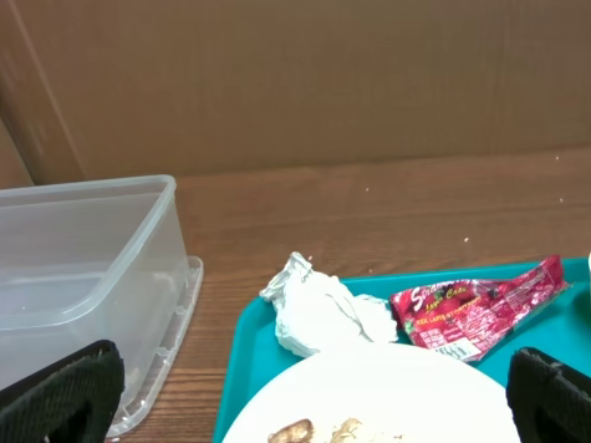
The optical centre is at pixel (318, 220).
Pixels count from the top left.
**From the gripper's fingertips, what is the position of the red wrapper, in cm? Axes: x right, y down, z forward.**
[10.7, 3.8, 20.7]

